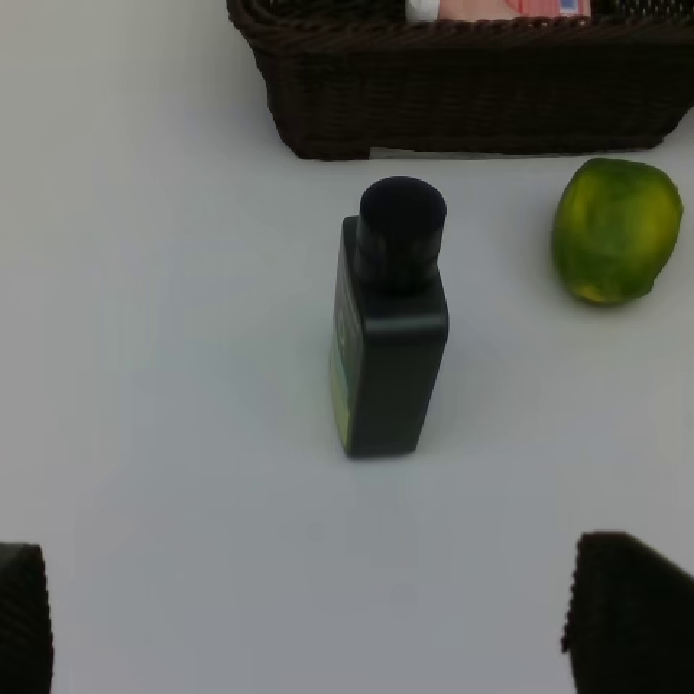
Question: If you pull the green fruit at (619, 210) toward the centre of the photo, on which side of it are you, right or left?
Answer: Left

Question: If a strip of tape covers one side edge of the picture far enough to hide the green fruit at (619, 210) but not the dark green pump bottle at (391, 310), which edge is it on: right or left?
Answer: Right

